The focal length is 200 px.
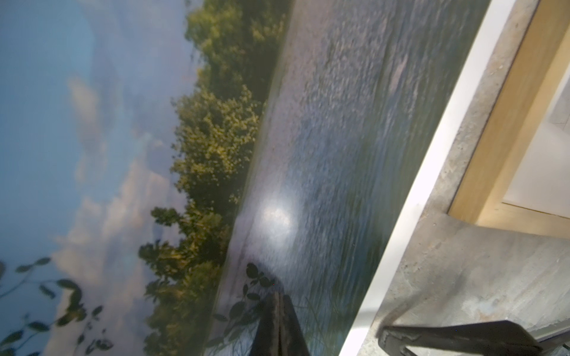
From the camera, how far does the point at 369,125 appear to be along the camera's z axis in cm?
8.5

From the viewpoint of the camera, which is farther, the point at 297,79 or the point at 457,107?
the point at 457,107

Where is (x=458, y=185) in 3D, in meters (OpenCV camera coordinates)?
(0.109, -0.002, 0.118)

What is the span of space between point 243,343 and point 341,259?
0.061 metres

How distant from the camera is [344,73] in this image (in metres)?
0.075

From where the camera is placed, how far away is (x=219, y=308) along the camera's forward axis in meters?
0.085

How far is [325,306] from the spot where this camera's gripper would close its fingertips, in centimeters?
3.2

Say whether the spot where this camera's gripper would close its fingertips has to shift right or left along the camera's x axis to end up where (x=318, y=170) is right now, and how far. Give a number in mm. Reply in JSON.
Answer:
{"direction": "right", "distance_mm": 19}

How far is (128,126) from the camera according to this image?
0.191 feet

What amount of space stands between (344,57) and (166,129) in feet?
0.219

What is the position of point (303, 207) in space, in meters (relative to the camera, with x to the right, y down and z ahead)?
(0.012, 0.007, 0.085)

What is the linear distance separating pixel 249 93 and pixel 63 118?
0.167 feet

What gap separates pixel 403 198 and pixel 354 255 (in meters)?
0.038

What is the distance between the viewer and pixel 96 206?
6.1 cm

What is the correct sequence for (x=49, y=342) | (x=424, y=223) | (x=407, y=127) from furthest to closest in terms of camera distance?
(x=424, y=223) → (x=407, y=127) → (x=49, y=342)

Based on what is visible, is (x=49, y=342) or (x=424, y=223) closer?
(x=49, y=342)

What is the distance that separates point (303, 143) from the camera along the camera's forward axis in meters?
0.077

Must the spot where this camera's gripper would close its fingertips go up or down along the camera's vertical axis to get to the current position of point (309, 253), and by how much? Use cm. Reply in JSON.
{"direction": "up", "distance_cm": 2.3}

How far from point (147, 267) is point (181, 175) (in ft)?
0.111

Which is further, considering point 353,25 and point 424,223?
point 424,223

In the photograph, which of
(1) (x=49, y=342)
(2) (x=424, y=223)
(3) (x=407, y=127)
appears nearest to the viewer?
(1) (x=49, y=342)

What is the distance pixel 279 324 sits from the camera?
0.235 ft

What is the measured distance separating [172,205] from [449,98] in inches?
5.12

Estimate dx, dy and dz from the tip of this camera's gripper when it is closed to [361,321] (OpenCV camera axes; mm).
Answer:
(55, 26, 29)

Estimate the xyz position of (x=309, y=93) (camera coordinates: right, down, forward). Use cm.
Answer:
(1.3, -3.3, 7.3)

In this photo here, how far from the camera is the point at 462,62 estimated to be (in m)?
0.092

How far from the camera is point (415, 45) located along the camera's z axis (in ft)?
0.266
